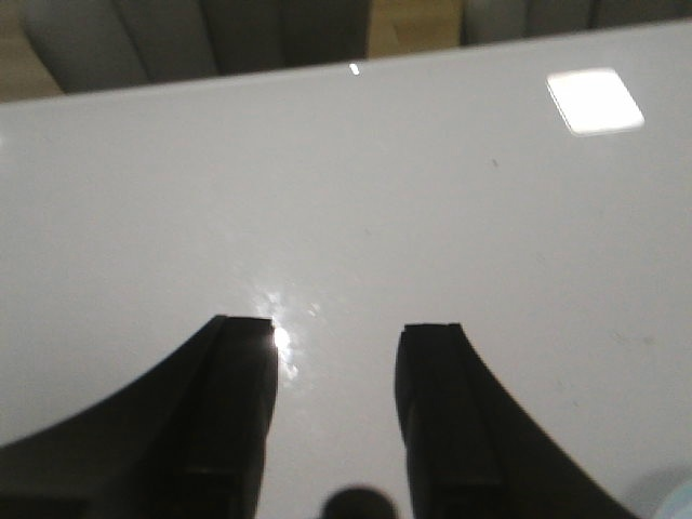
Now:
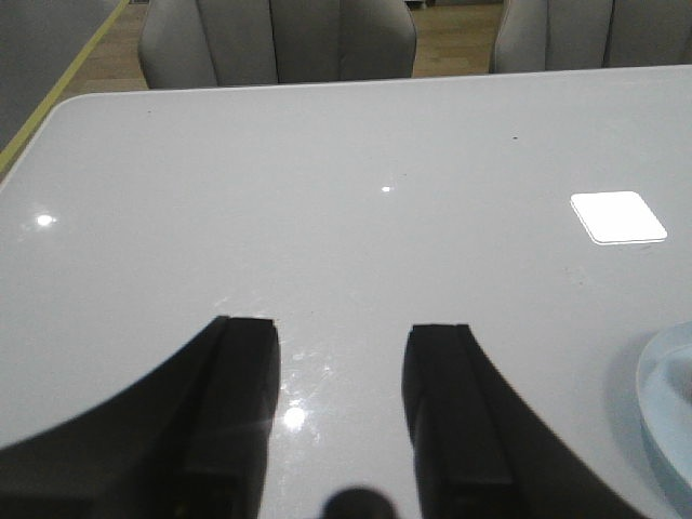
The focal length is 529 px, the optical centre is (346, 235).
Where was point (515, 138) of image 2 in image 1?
[494, 167]
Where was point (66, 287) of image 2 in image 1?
out of view
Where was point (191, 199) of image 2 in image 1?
[113, 286]
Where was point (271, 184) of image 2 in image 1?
[209, 256]
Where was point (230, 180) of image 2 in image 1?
[159, 251]
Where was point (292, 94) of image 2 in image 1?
[228, 103]
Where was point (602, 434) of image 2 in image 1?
out of view
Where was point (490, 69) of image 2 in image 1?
[465, 42]
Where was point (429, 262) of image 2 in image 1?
hidden
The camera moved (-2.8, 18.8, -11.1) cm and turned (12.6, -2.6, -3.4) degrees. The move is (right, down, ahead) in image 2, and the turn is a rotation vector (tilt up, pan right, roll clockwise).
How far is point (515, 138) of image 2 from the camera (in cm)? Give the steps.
Match in image 1: (494, 167)
Lens distortion: small
Corrected for the turn = (494, 167) rotated by (-12.6, 2.6, 3.4) degrees = (520, 293)
Disparity in y = 293 - 138 = 155 px
Pixels from centre = 293 - 235 = 58 px
Depth = (focal length * move down - pixels from centre * move ahead) / disparity = (529 * 18.8 - 58 * (-11.1)) / 155 = (9945.2 - (-643.8)) / 155 = 10589 / 155 = 68.3 cm
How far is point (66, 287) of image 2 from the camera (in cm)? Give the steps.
Match in image 1: out of view, so can't triangulate
Estimated depth: about 50.7 cm
